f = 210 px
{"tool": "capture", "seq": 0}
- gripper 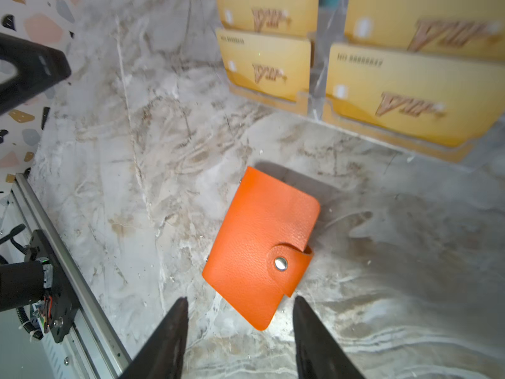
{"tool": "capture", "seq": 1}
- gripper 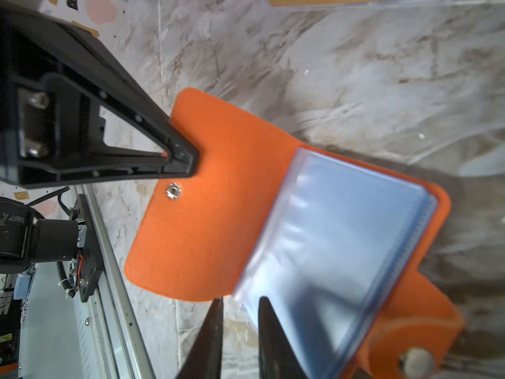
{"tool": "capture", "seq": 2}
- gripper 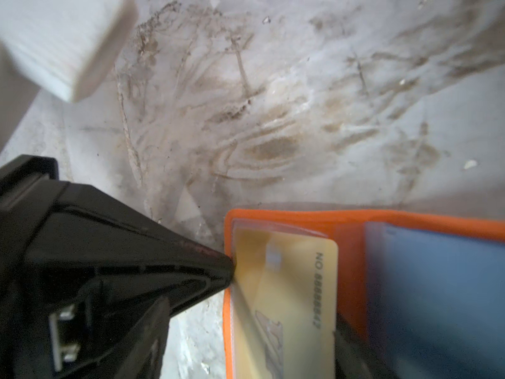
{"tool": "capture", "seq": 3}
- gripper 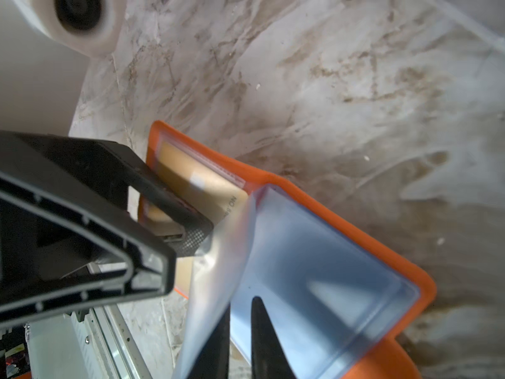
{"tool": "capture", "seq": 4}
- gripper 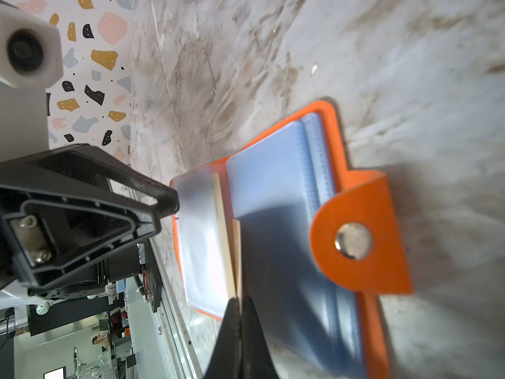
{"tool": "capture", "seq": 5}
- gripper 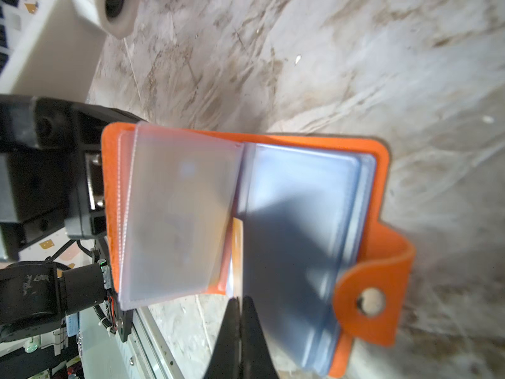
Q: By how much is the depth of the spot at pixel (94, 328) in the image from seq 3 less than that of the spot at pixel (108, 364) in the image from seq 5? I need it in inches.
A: 4.2in.
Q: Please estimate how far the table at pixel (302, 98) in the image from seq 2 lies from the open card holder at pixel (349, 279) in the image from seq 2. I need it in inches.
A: 3.0in.
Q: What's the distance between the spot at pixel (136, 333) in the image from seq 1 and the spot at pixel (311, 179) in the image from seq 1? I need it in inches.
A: 9.5in.
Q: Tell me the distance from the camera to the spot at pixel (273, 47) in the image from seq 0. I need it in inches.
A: 6.0in.
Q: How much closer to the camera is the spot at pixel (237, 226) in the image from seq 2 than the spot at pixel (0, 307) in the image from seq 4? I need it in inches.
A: 6.3in.
